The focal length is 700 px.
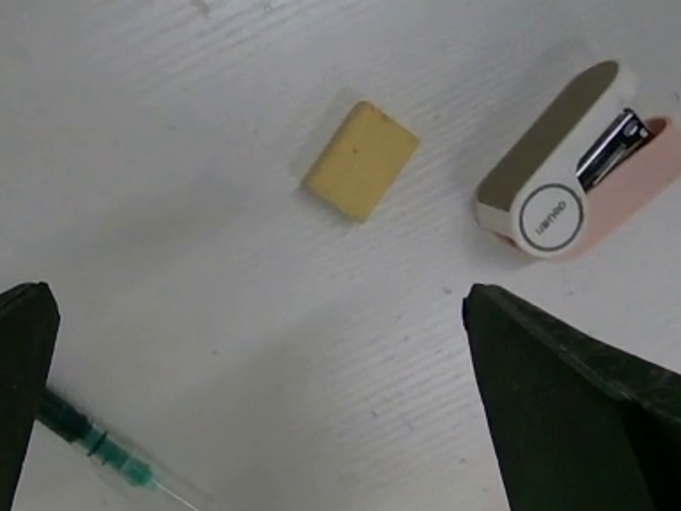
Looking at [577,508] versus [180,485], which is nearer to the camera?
[577,508]

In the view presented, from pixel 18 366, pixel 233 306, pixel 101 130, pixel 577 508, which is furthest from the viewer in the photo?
pixel 233 306

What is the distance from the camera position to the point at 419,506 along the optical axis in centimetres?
25.7

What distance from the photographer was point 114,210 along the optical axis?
0.213 meters

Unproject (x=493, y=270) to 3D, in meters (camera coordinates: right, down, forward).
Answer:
(0.052, 0.005, 0.243)

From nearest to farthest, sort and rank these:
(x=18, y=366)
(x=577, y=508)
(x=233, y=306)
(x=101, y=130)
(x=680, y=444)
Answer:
(x=680, y=444)
(x=577, y=508)
(x=18, y=366)
(x=101, y=130)
(x=233, y=306)

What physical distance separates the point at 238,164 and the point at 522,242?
9.1 centimetres

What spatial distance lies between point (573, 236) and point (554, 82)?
0.054 meters

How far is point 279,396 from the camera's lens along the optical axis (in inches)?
9.33

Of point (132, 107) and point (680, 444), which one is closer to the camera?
point (680, 444)

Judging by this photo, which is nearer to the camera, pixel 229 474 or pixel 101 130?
pixel 101 130

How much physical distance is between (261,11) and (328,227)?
2.82 inches

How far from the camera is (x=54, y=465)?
0.742 feet

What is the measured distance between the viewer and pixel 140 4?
0.202 m

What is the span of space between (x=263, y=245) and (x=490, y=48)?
98 mm

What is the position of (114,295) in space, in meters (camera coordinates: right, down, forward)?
(-0.073, 0.013, 0.218)

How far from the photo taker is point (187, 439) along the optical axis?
0.234 m

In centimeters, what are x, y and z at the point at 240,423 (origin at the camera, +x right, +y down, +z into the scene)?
(-3.4, 5.7, 23.6)

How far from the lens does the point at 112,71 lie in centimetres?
20.4

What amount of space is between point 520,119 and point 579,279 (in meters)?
0.061

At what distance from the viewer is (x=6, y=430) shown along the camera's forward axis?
12.2 cm

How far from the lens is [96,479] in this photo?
0.755 feet

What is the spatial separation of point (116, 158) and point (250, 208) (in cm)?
4.5
